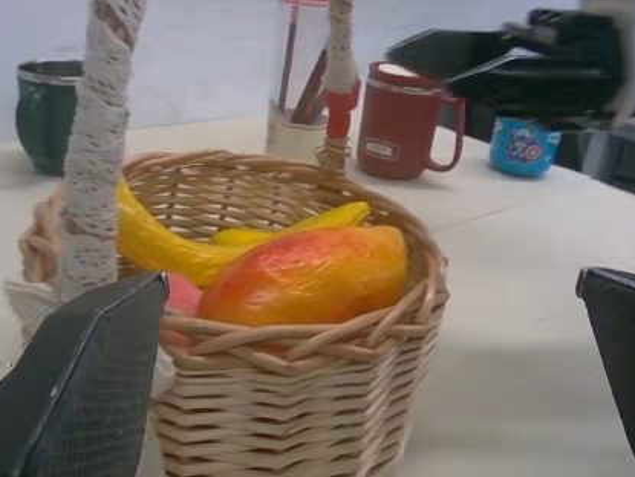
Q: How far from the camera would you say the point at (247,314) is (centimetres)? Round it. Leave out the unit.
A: 23
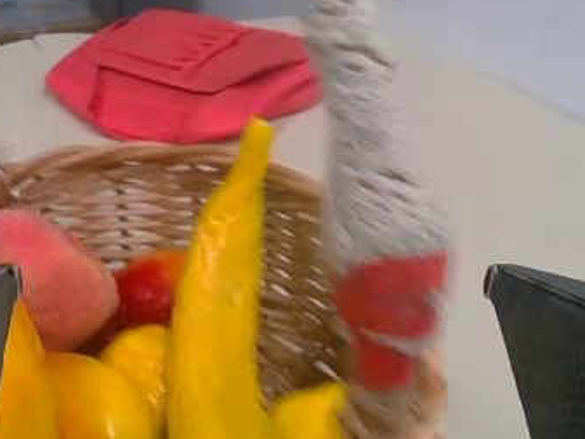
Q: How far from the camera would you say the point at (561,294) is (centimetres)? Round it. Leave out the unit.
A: 9
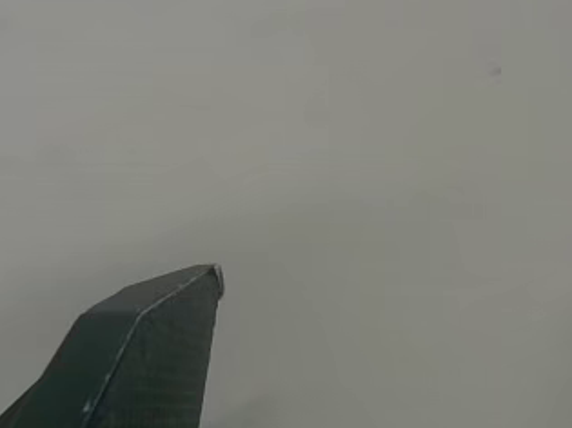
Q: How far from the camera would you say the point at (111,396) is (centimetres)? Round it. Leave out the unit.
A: 7
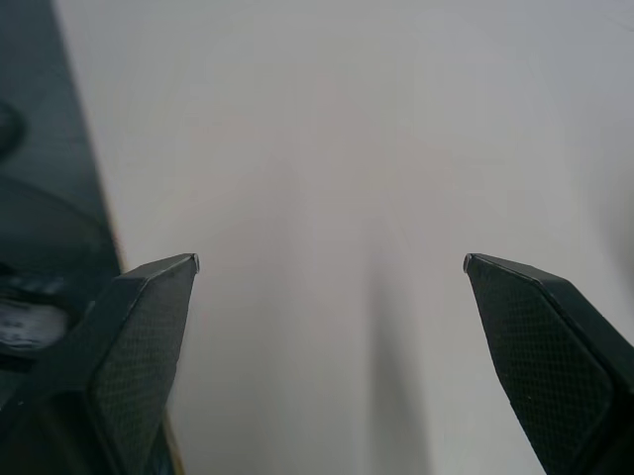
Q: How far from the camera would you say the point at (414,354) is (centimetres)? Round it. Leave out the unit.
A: 15
